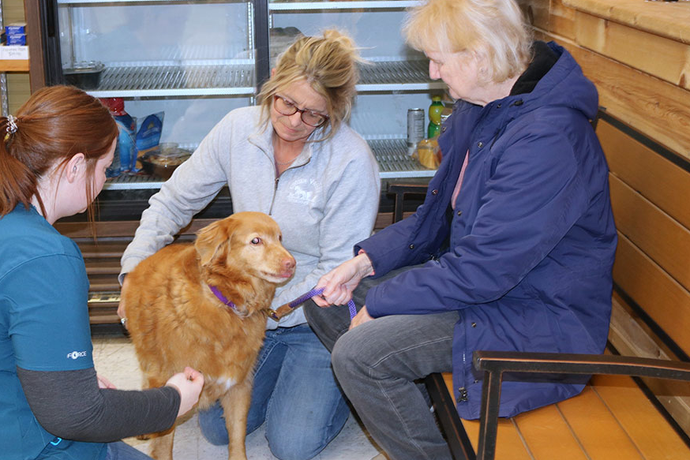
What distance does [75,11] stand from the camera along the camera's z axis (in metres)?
4.34

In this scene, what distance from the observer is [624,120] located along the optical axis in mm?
2896

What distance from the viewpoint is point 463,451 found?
2063 millimetres

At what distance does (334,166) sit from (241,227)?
1.51 ft

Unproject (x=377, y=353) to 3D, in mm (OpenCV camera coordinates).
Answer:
(90, 338, 2321)

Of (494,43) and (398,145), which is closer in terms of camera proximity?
(494,43)

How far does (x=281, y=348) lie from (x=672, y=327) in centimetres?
147

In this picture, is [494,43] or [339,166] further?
[339,166]

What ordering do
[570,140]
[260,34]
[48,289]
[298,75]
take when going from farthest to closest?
1. [260,34]
2. [298,75]
3. [570,140]
4. [48,289]

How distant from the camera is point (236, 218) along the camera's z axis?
2.68 m

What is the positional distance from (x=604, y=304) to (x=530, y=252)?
1.09ft

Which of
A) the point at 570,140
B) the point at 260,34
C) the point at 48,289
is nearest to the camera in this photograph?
the point at 48,289

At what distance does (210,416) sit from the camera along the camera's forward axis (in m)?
3.11

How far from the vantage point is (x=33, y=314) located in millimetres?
1660

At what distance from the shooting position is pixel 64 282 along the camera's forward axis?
170 centimetres

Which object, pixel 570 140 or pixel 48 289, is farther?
pixel 570 140

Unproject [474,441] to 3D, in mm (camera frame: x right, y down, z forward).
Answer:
(318, 519, 2075)

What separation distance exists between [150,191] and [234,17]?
41.1 inches

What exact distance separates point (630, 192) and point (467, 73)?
723 mm

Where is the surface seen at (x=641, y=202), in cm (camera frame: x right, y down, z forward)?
(90, -8, 258)

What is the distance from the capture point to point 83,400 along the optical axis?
1.74m

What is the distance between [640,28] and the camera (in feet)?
8.68

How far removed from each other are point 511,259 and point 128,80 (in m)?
2.64
